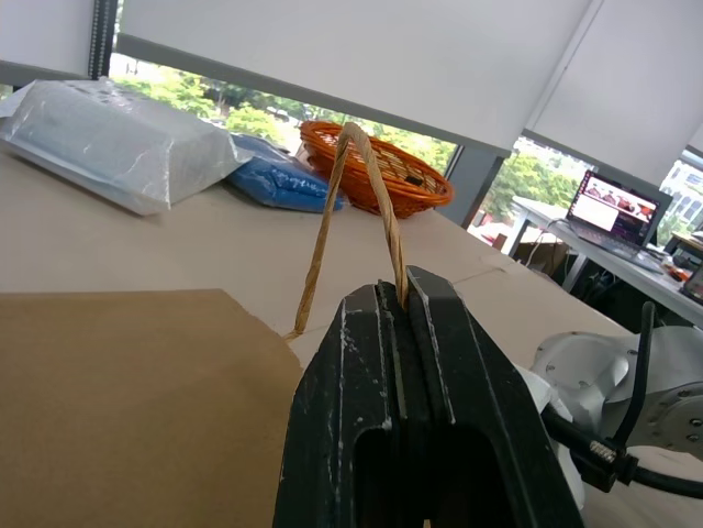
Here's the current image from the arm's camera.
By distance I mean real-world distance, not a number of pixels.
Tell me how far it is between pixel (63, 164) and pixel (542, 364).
~43.3 centimetres.
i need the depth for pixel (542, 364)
~25.4 centimetres.
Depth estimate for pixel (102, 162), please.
~39.4 centimetres.
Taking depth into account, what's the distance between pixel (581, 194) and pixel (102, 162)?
~150.2 centimetres.
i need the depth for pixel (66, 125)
~40.1 centimetres.
